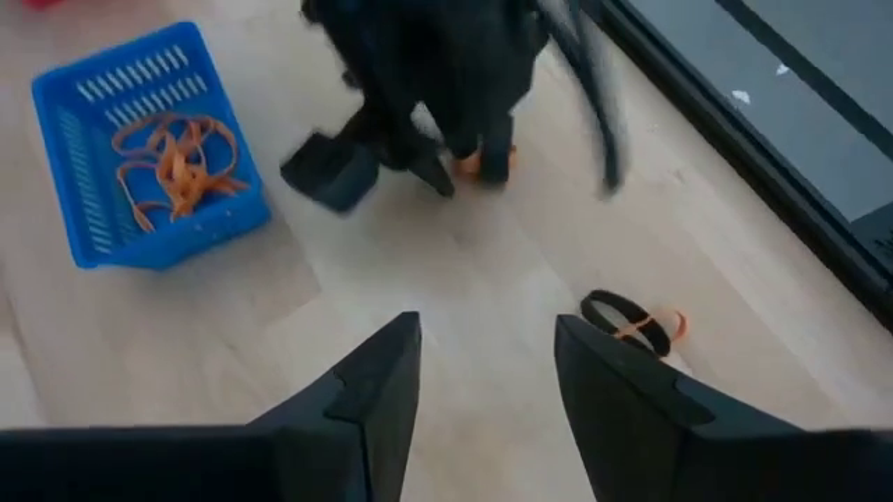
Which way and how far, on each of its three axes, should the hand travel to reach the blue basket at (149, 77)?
23.0 centimetres left; 6.3 centimetres up; 25.8 centimetres forward.

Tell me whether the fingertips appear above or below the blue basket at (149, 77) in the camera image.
Below.

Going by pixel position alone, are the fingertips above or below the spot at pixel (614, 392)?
Above.

